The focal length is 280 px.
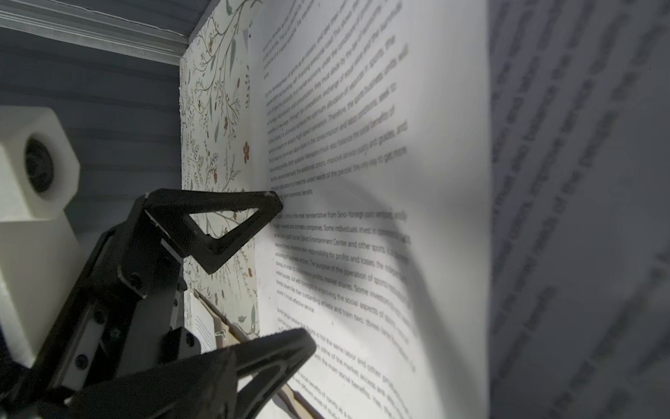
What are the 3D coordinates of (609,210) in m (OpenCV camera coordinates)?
(0.059, 0.000, 0.062)

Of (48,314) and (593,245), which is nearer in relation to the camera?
(593,245)

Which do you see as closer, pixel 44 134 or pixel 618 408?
pixel 618 408

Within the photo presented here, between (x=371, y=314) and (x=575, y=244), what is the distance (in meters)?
0.08

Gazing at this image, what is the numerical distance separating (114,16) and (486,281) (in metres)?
0.67

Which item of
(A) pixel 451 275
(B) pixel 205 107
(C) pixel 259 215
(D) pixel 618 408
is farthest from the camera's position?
(B) pixel 205 107

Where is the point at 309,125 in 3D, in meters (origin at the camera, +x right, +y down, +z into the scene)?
(-0.015, -0.045, 0.160)

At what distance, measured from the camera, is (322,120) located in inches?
5.87

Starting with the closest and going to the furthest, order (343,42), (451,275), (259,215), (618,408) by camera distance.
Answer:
(618,408)
(451,275)
(343,42)
(259,215)

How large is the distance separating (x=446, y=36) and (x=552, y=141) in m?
0.04

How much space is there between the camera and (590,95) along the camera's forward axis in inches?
2.51

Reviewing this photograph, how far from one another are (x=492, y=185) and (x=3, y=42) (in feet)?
2.36

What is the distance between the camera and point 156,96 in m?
0.57

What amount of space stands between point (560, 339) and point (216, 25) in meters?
0.37

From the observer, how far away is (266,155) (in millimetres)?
212

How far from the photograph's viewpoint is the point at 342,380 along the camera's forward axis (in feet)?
0.48

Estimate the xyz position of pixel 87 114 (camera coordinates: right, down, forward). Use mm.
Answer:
(-460, -164, 513)

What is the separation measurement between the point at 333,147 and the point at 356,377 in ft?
0.34

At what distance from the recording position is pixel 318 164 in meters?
0.15

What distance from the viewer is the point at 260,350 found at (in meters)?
0.10

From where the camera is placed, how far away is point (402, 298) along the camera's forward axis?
11.1 cm

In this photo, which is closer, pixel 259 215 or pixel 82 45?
pixel 259 215

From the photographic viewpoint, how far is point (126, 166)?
56.1cm
